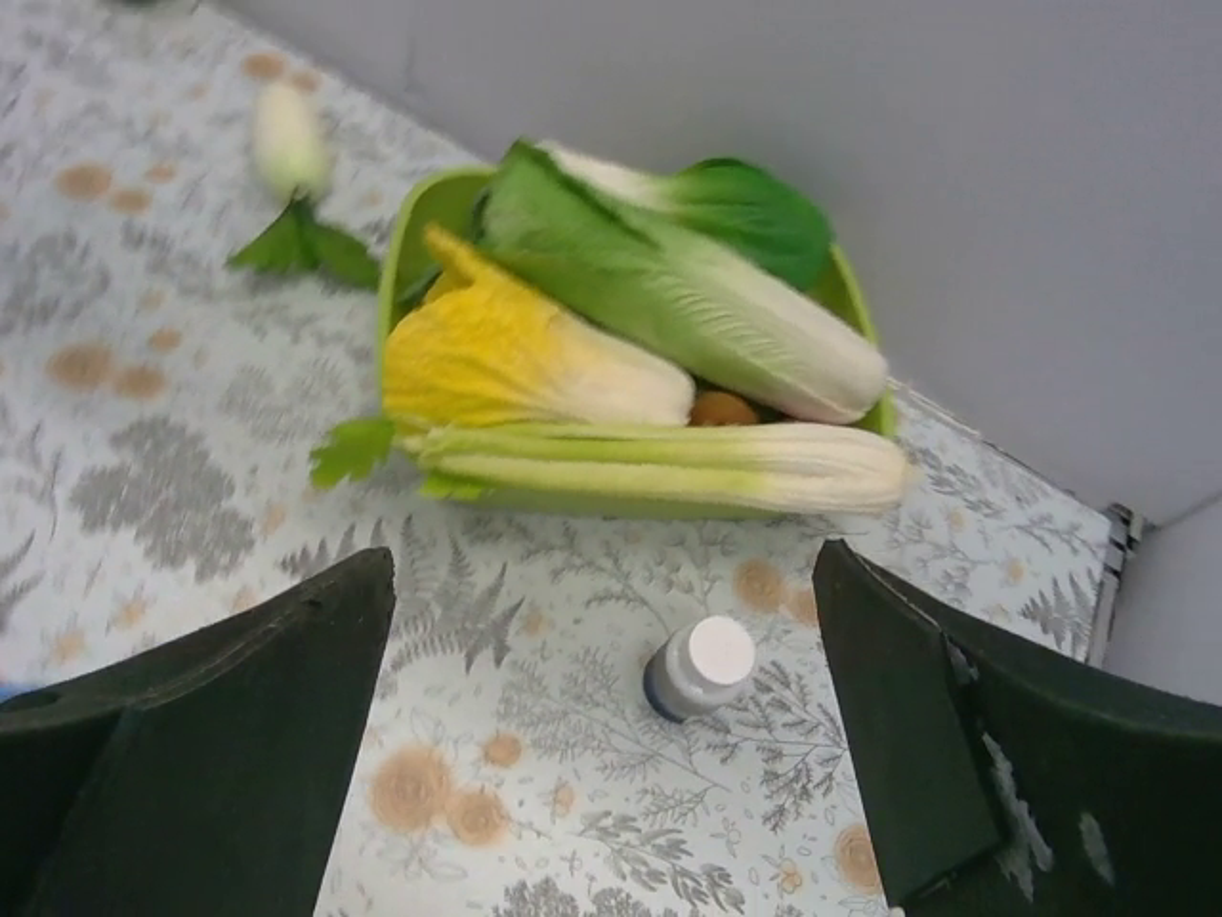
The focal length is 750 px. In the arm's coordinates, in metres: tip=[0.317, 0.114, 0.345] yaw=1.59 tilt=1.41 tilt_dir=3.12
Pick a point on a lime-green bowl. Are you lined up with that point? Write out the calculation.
Lime-green bowl: at (401, 249)
Where the gripper would land if it went straight down: (488, 786)
Offset right in the picture ≈ -0.094 m
Offset up in the picture ≈ 0.332 m
Picture right, in the arm's axes = (cos(yaw), sin(yaw)) = (cos(1.59), sin(1.59)) = (-0.019, 1.000)
Picture up, in the arm's axes = (-sin(yaw), cos(yaw)) = (-1.000, -0.019)
Move = offset right × picture right + offset up × picture up = -0.094 × (-0.019, 1.000) + 0.332 × (-1.000, -0.019) = (-0.330, -0.100) m
Goal = tip + move = (0.317, 0.114) + (-0.330, -0.100) = (-0.013, 0.014) m
Length of the move = √((-0.330)² + (-0.100)²) = 0.345 m
Lined up (within 0.02 m)? 0.345 ≥ 0.02, so no
